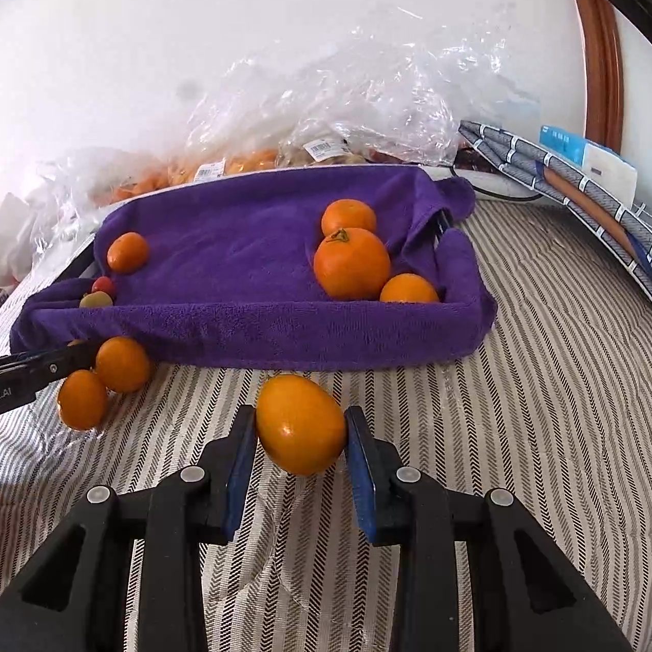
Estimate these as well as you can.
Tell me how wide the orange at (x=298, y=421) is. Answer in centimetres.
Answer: 3.7 cm.
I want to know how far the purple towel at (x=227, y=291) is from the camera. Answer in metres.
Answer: 0.213 m.
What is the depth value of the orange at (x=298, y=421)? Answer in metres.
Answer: 0.102 m.
